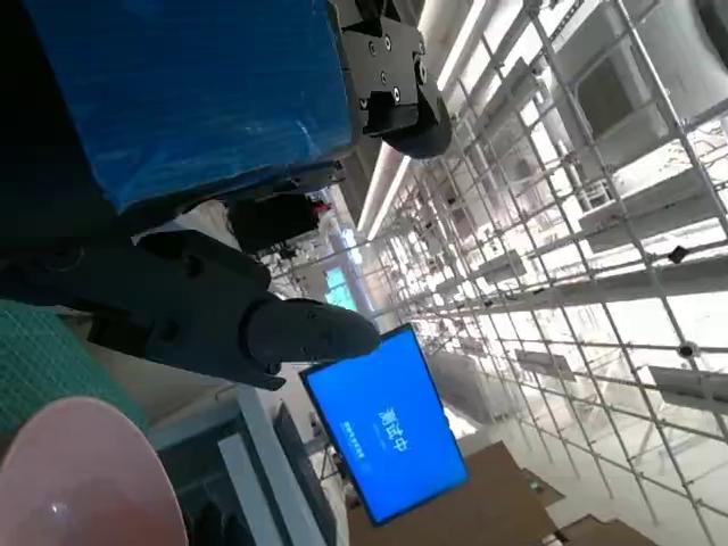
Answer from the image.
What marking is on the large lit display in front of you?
It shows white Chinese characters on a plain background.

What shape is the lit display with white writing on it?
Rectangular

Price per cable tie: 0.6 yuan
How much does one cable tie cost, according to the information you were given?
One cable tie costs 0.6 yuan.

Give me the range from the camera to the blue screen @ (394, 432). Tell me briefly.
Somewhere near 1118 millimetres.

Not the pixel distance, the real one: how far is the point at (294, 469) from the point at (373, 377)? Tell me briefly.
Looks like 280 millimetres.

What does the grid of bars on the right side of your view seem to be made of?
It seems to be made of metal wire.

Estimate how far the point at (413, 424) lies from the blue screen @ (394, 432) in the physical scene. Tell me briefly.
Roughly 53 millimetres in a straight line.

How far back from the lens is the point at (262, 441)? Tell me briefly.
The depth is 980 millimetres.

